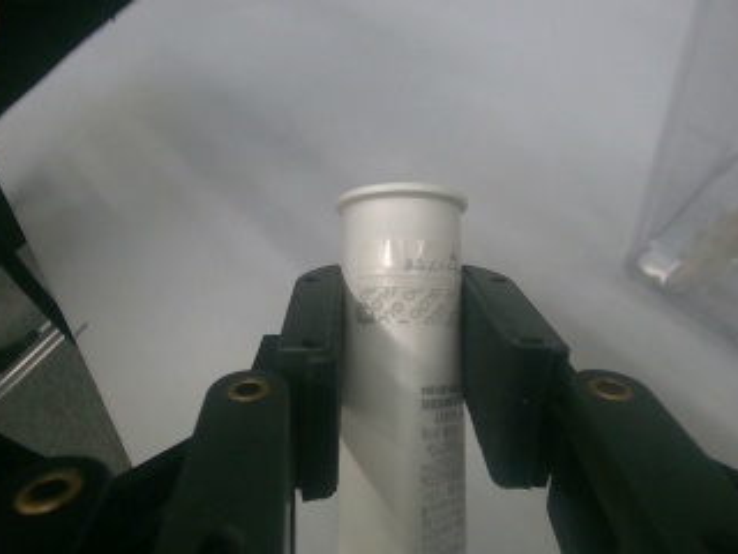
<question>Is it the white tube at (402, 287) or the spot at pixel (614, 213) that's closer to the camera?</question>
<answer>The white tube at (402, 287).</answer>
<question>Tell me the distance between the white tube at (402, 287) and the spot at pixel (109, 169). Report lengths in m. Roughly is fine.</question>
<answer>Approximately 0.24 metres.</answer>
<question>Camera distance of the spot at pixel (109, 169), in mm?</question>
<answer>Approximately 267 millimetres.</answer>
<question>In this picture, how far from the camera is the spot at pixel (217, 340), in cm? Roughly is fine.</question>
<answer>Approximately 20 centimetres.</answer>
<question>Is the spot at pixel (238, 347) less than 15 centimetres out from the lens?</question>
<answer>No.</answer>
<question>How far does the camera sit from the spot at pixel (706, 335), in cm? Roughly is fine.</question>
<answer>Approximately 15 centimetres.</answer>
